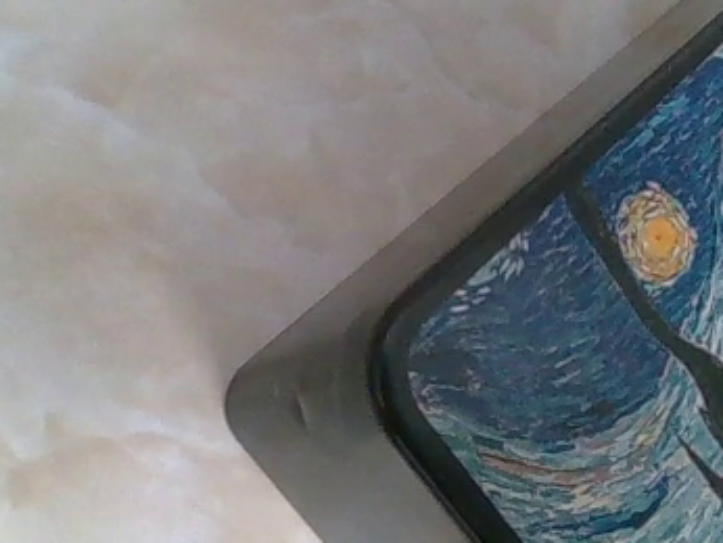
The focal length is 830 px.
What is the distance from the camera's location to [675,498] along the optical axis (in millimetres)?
129

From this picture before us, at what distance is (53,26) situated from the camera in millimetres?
189

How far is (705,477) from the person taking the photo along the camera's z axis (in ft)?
0.435

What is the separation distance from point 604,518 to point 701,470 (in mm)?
23

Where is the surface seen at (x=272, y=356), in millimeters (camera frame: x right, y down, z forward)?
(-18, 18, 172)

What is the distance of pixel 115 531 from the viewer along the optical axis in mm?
173

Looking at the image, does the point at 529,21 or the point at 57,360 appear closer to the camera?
the point at 57,360

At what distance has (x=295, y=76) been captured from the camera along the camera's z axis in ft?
0.696

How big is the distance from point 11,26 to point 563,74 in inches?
5.96

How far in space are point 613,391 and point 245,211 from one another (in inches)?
4.07

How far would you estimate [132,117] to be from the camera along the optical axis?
19.3 centimetres

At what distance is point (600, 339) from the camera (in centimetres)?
12.9

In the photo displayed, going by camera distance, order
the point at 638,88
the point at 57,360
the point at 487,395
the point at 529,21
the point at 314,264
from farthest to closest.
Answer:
1. the point at 529,21
2. the point at 314,264
3. the point at 57,360
4. the point at 638,88
5. the point at 487,395

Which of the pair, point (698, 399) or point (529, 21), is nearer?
point (698, 399)

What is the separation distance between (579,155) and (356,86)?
0.096m

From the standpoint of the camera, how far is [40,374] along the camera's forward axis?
0.174 meters

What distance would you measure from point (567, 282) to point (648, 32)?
0.157m

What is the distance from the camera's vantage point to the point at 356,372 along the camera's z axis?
118 mm

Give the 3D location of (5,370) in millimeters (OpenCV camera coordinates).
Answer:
(-72, 20, 171)

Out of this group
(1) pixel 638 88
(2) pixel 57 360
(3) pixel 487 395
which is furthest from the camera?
(2) pixel 57 360

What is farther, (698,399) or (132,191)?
(132,191)

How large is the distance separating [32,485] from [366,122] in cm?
11.8

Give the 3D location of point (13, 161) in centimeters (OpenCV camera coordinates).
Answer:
(-7.3, -2.3, 18.0)
